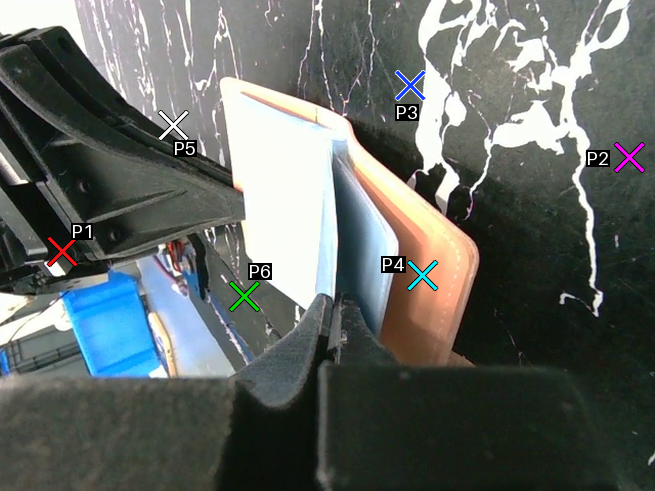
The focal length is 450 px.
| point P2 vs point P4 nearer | Point P2. |
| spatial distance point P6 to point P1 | 14.1 centimeters. |
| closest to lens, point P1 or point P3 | Point P3. |
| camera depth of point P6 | 34.1 centimeters. |
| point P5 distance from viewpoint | 35.0 centimeters. |
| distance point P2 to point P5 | 32.7 centimeters. |
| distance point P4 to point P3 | 5.8 centimeters. |
